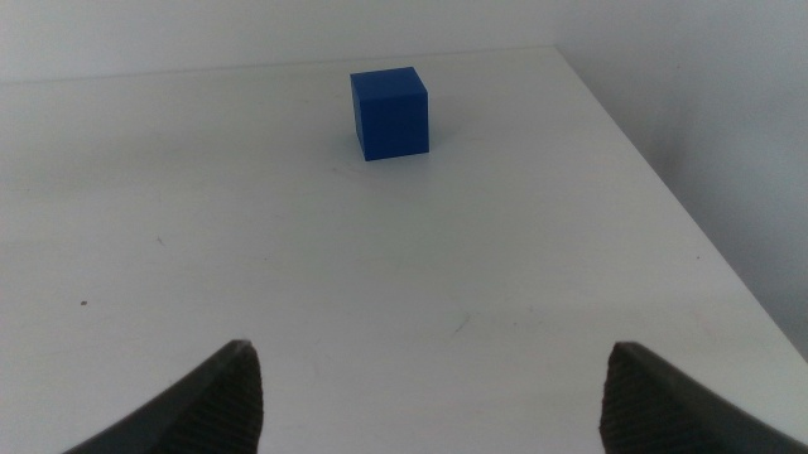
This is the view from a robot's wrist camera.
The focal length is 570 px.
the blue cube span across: 5 cm.
